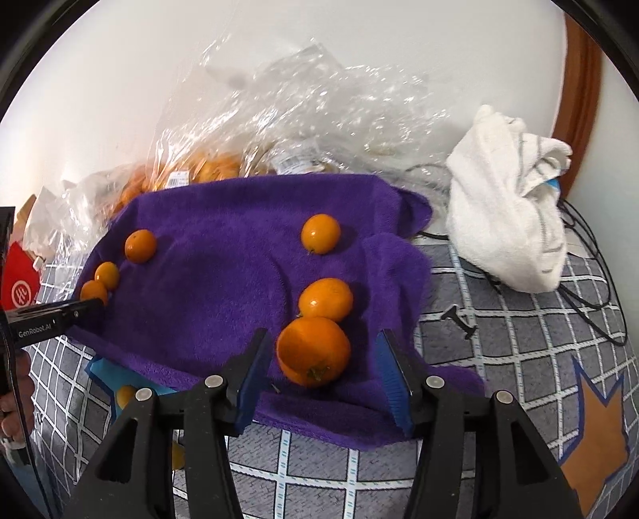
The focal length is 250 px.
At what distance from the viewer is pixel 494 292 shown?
172 mm

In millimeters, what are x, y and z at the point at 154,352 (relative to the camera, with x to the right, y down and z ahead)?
(-142, 67, 162)

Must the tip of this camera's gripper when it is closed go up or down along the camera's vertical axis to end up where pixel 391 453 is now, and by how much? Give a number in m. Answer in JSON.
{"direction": "down", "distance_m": 0.073}

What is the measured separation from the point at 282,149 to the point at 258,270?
148 mm

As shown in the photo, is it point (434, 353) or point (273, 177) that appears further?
point (273, 177)

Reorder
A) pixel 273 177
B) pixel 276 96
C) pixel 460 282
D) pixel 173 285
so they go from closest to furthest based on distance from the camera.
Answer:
pixel 460 282
pixel 173 285
pixel 273 177
pixel 276 96

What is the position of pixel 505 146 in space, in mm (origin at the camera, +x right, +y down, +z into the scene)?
(160, -110, 151)

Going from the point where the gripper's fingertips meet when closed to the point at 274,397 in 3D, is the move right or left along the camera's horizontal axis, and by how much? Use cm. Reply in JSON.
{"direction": "left", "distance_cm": 2.7}

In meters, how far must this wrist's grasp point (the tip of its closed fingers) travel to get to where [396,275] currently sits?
0.059

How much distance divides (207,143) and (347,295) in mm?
305

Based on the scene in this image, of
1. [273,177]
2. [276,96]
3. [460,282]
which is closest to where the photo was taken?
[460,282]

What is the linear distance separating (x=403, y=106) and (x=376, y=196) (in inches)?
5.71

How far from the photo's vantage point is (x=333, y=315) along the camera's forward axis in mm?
151

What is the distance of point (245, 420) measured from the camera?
66 millimetres

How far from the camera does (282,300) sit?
183 mm

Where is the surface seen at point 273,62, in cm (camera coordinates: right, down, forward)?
(-6.8, -28.3, 23.9)

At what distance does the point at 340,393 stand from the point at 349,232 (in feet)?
0.464

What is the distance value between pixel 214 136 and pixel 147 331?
10.75 inches

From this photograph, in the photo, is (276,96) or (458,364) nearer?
(458,364)

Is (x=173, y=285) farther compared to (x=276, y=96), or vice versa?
(x=276, y=96)

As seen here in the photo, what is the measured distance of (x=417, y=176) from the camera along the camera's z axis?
0.261 m

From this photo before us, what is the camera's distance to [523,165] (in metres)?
0.143

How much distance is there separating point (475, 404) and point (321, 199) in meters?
0.211

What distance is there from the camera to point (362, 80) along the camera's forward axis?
21.9 cm

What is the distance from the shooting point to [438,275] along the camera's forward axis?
0.183 metres

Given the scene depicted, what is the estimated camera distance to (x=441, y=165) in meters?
0.263

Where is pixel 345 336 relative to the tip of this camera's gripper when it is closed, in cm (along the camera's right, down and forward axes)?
(1.1, -0.1, 0.3)
